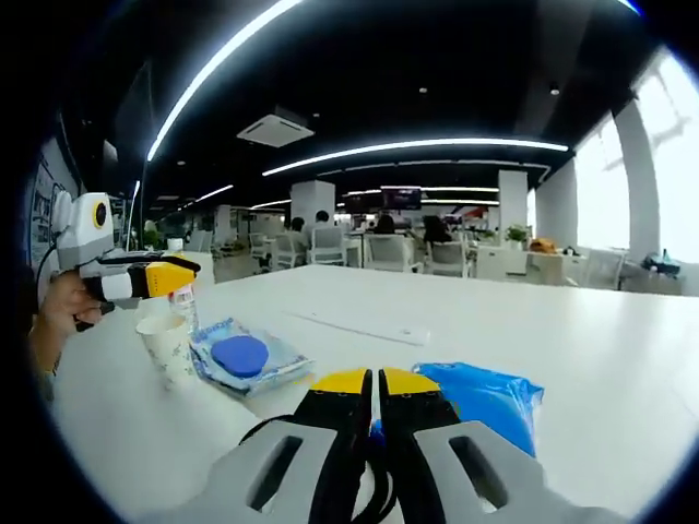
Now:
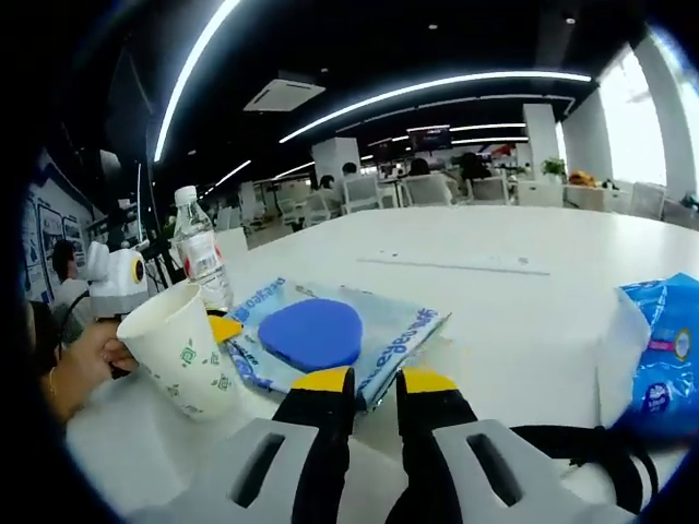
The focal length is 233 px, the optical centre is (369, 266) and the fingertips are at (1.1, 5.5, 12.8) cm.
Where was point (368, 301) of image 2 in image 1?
[275, 344]
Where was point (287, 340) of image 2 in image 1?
[226, 356]
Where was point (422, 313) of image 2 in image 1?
[299, 357]
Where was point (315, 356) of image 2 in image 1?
[238, 368]
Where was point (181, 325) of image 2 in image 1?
[175, 337]
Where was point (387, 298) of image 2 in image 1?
[286, 344]
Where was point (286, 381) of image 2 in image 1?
[221, 377]
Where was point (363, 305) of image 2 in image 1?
[272, 345]
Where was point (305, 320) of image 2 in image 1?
[238, 347]
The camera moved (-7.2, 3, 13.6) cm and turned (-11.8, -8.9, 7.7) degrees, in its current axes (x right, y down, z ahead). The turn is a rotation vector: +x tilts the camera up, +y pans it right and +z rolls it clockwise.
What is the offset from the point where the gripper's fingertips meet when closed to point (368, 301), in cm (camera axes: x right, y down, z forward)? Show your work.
Match in image 1: (275, 344)
Lens distortion: too large to triangulate
Estimated depth ≈ 20.8 cm
Right of the camera = (x - centre x) · depth / focal length = (368 - 369) · 20.8 / 233 = -0.1 cm
Down from the camera = (y - centre y) · depth / focal length = (301 - 266) · 20.8 / 233 = 3.1 cm
From the fingertips = (right, down, depth) - fingertips = (-0.1, 3.1, 20.8) - (1.1, 5.5, 12.8) = (-1.2, -2.4, 8.0) cm
Between the fingers? no
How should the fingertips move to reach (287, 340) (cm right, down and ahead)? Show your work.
Match in image 1: (226, 356)
Lens distortion: too large to triangulate
Estimated depth ≈ 17.6 cm
Right of the camera ≈ -6.7 cm
Down from the camera ≈ 6.1 cm
From the fingertips = (right, down, depth) - fingertips = (-6.7, 6.1, 17.6) - (1.1, 5.5, 12.8) = (-7.8, 0.6, 4.8) cm
Between the fingers? no
